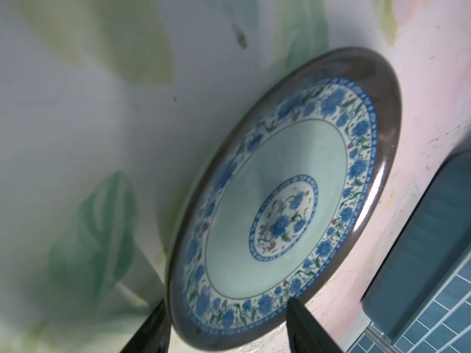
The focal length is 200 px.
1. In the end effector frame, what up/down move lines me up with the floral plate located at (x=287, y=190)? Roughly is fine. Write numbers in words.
up by four centimetres
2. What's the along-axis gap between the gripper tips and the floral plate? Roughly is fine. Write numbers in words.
three centimetres
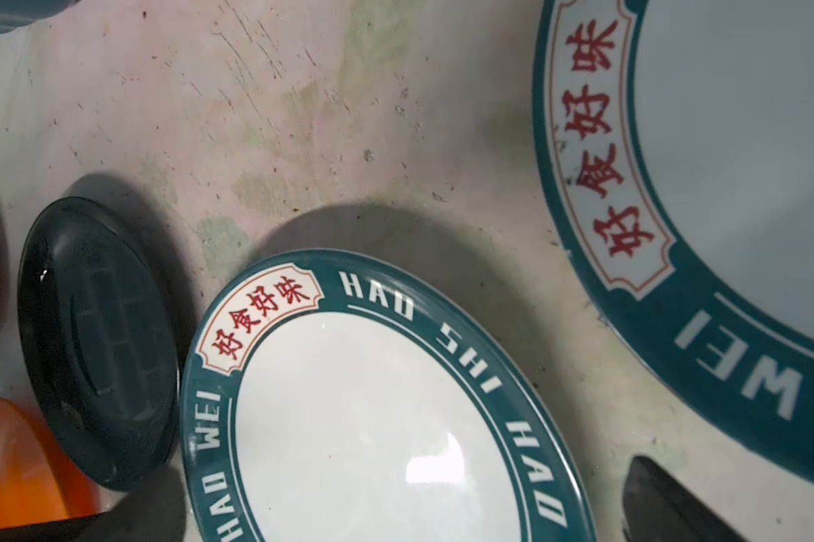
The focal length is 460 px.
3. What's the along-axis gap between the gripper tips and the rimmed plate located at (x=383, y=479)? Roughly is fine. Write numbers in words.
six centimetres
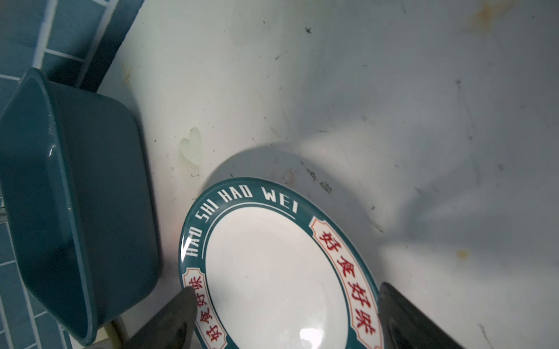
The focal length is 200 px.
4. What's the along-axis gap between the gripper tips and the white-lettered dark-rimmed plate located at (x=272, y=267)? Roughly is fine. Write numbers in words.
five centimetres
